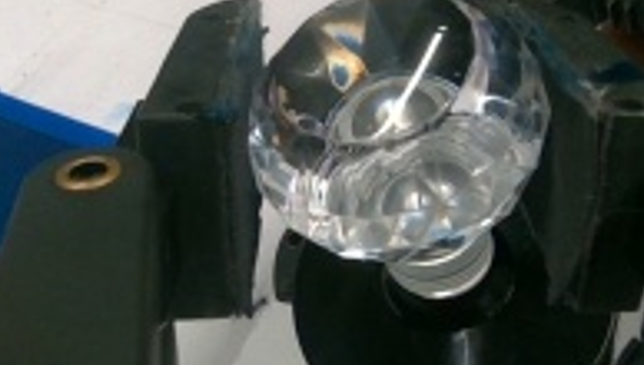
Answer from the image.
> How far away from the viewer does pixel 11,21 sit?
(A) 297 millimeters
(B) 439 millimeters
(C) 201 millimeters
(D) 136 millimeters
A
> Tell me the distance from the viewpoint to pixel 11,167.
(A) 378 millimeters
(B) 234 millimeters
B
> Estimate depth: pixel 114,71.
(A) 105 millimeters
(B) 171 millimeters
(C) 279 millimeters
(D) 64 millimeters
C
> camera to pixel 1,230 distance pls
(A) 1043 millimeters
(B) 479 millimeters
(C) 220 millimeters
C
